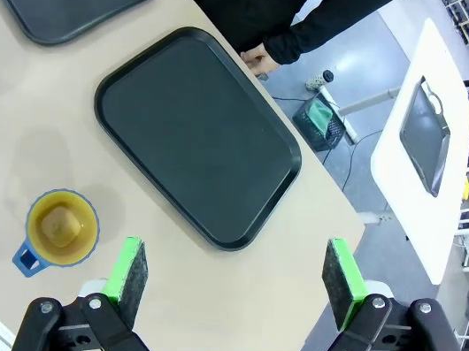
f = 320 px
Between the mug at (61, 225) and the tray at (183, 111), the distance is 26 centimetres.
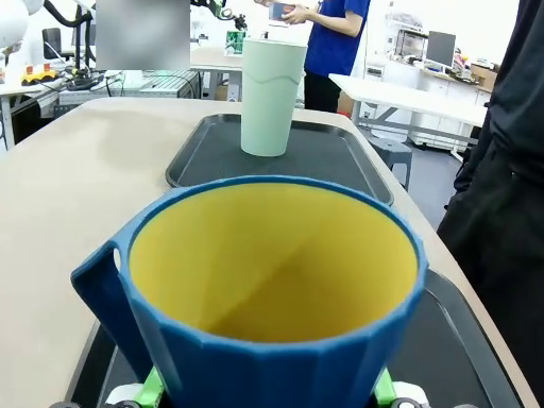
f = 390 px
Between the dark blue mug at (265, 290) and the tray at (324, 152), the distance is 47 centimetres.
